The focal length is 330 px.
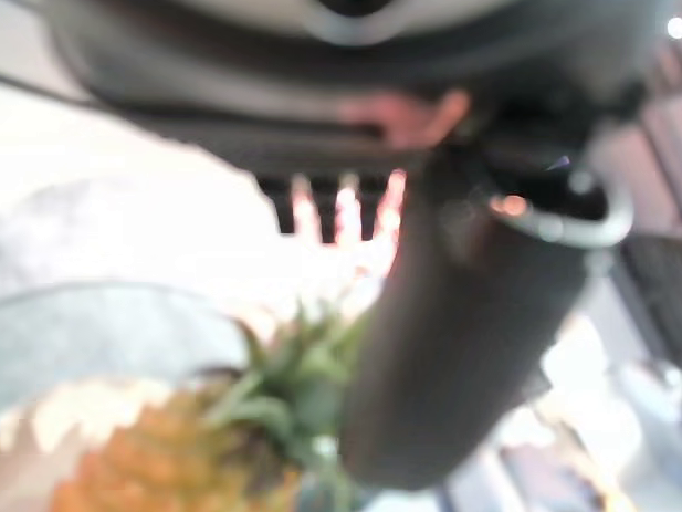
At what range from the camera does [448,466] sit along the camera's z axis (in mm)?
84

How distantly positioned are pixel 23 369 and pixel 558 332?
0.30 m

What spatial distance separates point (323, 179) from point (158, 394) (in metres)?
0.24

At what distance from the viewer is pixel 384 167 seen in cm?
7.4

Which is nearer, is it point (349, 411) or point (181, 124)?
point (181, 124)

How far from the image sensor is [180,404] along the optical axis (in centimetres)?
16.6

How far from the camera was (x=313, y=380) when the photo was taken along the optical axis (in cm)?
16.2

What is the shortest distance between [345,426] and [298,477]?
96 millimetres

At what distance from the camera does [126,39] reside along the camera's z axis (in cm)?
4.7

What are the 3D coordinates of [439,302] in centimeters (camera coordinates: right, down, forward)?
(1.7, 0.8, 5.8)

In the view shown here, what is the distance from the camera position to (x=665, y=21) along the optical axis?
1.65 inches

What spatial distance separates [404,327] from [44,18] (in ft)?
0.23

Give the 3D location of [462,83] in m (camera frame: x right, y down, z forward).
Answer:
(0.016, -0.023, 0.045)

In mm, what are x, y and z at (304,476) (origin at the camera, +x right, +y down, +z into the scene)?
(-19, 113, 168)

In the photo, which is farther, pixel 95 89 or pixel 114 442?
pixel 114 442

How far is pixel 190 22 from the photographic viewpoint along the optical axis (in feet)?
0.14

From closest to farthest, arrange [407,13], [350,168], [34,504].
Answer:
1. [407,13]
2. [350,168]
3. [34,504]

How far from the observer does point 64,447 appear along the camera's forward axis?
175mm

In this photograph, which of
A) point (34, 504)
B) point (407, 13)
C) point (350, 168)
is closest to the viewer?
point (407, 13)

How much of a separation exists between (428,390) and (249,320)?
0.16 metres

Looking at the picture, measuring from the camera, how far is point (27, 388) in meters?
0.21

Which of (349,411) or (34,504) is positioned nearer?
(349,411)

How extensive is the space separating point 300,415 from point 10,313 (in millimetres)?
214
